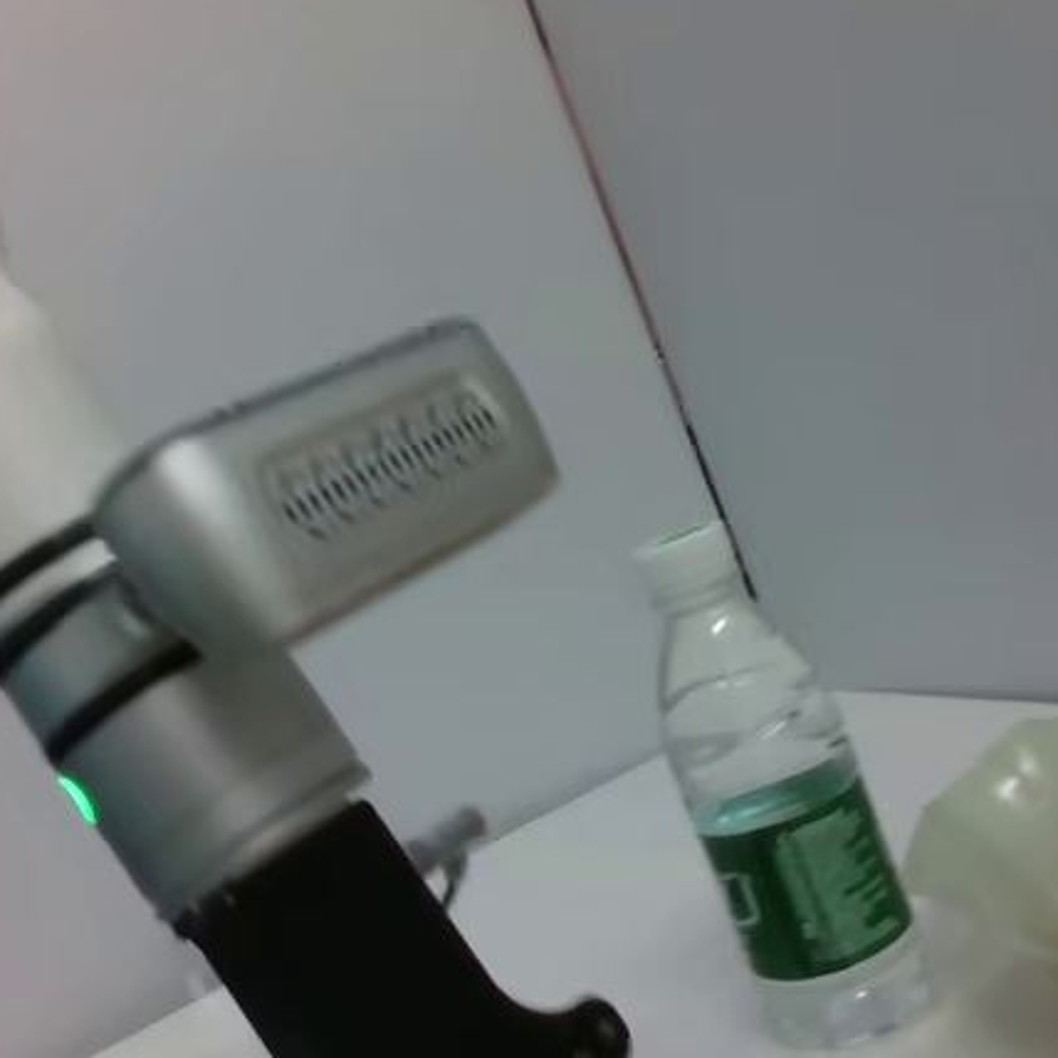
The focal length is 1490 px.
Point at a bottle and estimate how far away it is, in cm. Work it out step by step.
Position in the image: (755, 735)
Edges: (677, 537), (869, 1036)
Span in the image = sqrt((869 - 677)**2 + (1036 - 537)**2) = 535 px
Physical span ~ 17.9 cm
Depth = focal length * physical span / span in the image = 1490 * 17.9 / 535 = 49.9 cm
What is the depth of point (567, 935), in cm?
71.0
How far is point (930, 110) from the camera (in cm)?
67.7
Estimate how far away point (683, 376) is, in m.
0.941
